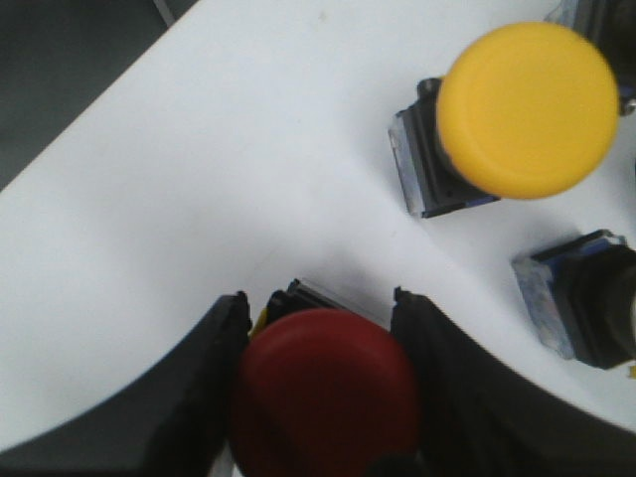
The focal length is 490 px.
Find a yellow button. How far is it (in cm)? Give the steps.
Pixel: (529, 98)
Edge pixels: (437, 110), (617, 110)
Apparent size = 617 - 437 = 180 px
Actual size ≈ 3.7 cm
Depth = focal length × actual size / apparent size = 490 × 3.7 / 180 = 10.1 cm
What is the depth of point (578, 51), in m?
0.102
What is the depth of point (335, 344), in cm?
9.6
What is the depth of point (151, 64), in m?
0.175
